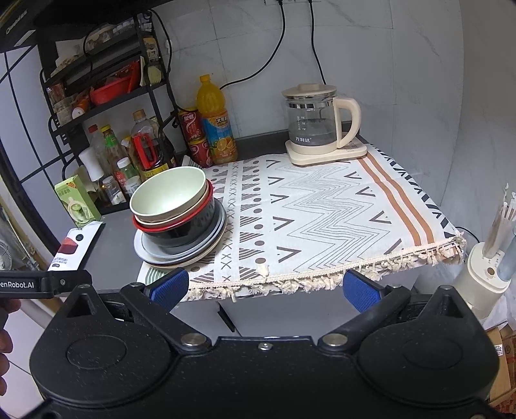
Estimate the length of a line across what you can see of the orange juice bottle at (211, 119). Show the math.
Physical span ≈ 7.6 cm
Edges: (202, 122), (228, 116)
Span in the image = √((228 − 202)² + (122 − 116)²) = 27 px
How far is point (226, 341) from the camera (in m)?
0.06
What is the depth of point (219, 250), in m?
0.44
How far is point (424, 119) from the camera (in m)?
0.77
